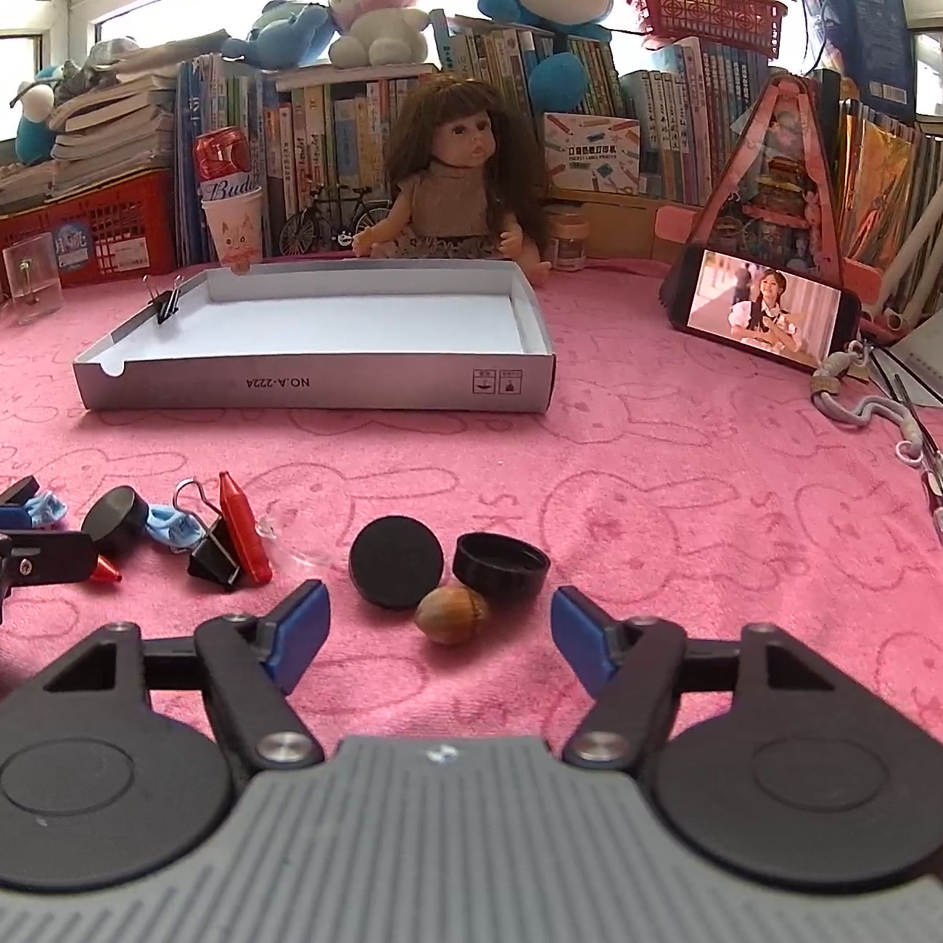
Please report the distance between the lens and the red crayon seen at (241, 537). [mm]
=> 193
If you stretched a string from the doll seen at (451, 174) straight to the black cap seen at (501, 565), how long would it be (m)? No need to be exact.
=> 0.47
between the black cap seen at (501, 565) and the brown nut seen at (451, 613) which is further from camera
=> black cap
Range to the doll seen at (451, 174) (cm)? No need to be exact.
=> 52
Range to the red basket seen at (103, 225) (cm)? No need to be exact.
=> 61
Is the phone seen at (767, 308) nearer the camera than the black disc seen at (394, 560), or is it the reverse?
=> black disc
